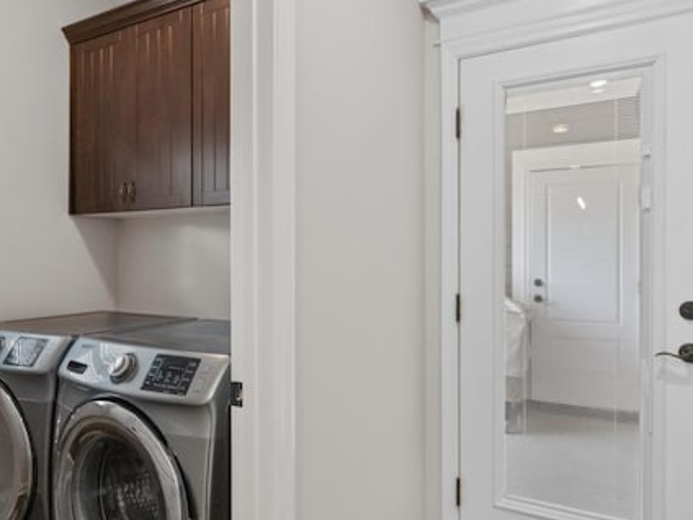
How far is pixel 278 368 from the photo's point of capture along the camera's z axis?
116cm

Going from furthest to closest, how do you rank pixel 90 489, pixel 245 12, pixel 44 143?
pixel 44 143
pixel 90 489
pixel 245 12

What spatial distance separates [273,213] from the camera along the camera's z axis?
1.14 meters

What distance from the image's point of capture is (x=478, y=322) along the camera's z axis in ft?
6.65

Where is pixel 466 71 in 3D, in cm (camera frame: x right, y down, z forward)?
(45, -72, 203)

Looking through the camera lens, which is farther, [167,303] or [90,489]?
[167,303]

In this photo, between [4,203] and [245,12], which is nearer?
[245,12]

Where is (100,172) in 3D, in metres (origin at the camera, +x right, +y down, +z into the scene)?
(-1.20, -0.43, 2.42)

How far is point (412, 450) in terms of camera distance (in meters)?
1.98

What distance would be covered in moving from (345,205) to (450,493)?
1.30m

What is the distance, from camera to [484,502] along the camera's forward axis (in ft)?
6.63

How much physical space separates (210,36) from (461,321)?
153cm

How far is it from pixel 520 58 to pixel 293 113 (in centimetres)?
113

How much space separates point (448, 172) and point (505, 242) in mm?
348

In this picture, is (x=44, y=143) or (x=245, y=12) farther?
(x=44, y=143)

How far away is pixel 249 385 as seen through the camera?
1157mm

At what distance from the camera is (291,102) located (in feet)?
3.93

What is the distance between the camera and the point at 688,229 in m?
1.75

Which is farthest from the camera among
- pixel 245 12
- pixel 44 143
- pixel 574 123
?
pixel 44 143

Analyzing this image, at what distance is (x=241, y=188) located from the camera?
1161 millimetres

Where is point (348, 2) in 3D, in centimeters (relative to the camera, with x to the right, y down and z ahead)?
(0, -73, 149)

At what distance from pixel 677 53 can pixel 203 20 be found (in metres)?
1.72

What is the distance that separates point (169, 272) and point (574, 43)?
2035mm
